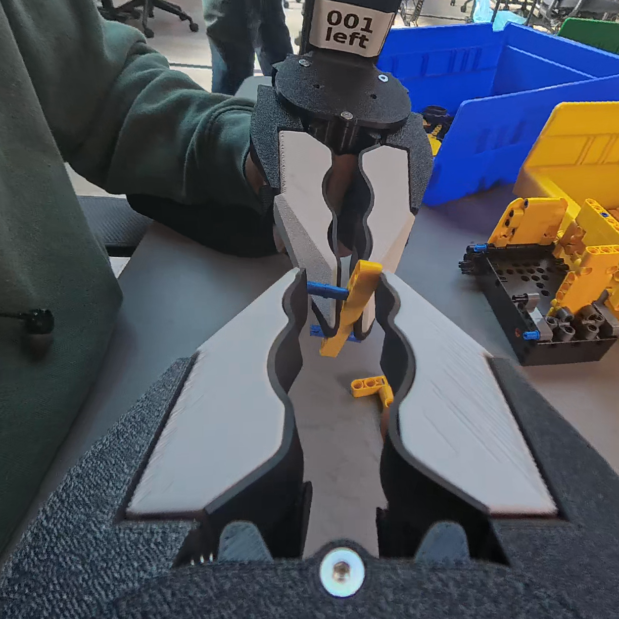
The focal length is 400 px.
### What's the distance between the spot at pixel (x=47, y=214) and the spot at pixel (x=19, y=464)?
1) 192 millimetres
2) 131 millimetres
2

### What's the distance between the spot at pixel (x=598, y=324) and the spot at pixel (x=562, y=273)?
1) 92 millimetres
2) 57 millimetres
2

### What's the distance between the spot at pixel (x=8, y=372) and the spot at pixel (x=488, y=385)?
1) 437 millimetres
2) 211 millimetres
2

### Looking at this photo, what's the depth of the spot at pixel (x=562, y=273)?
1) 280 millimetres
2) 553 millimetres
1

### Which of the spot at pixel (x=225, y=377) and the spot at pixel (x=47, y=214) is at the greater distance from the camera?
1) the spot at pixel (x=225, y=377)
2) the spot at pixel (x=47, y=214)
2

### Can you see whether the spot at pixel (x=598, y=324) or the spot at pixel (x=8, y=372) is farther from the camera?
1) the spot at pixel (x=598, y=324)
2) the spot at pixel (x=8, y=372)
1

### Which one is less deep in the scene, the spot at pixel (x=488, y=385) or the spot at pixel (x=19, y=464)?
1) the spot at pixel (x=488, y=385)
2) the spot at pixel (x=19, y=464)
1

